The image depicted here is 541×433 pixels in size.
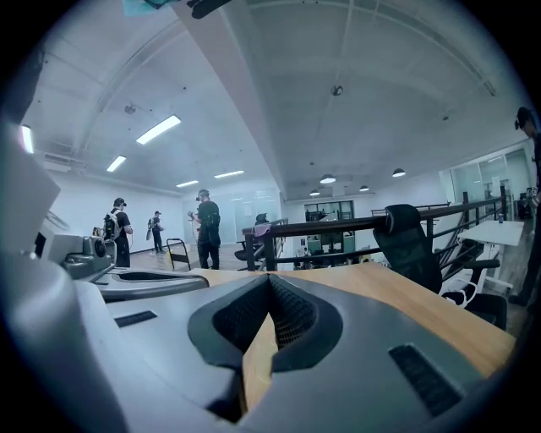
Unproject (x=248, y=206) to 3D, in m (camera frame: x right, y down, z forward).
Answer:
(-1.027, -0.315, 5.336)

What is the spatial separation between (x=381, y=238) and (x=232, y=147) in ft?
14.258

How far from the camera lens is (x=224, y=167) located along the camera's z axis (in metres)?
4.870

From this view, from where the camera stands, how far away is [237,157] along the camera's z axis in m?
4.321

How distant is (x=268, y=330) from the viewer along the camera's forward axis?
29.8cm

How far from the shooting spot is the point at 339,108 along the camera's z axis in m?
2.183

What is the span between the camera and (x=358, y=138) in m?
3.071

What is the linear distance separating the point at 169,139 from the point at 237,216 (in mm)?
3743

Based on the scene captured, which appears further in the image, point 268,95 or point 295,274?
point 268,95

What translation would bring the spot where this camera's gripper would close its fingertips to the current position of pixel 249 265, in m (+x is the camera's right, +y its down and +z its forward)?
(-0.162, 0.329, 0.802)

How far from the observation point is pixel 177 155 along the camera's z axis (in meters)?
3.534

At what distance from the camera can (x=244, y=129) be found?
119.76 inches

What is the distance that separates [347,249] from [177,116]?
287.19 inches

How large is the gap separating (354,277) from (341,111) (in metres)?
3.400

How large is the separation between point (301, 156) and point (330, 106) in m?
2.075

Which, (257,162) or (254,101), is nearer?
(254,101)

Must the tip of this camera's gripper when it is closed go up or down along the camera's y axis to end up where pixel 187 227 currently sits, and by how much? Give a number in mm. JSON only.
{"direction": "down", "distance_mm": 631}

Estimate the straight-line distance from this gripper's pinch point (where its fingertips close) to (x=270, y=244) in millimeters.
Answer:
793

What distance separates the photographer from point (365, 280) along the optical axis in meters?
0.482

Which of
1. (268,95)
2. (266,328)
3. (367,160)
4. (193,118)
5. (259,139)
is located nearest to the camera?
(266,328)

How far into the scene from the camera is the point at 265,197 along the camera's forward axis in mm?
5255

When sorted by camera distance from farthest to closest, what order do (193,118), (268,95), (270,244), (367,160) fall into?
(367,160) → (193,118) → (268,95) → (270,244)

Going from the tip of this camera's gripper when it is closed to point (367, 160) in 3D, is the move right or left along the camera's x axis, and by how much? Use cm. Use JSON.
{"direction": "right", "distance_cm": 378.6}

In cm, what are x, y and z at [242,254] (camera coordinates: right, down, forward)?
(-55.1, 73.1, 223.9)

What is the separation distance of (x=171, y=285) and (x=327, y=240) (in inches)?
268.98

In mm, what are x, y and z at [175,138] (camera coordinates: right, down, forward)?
(-2747, -2154, 2781)

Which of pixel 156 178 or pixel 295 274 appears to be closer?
pixel 295 274
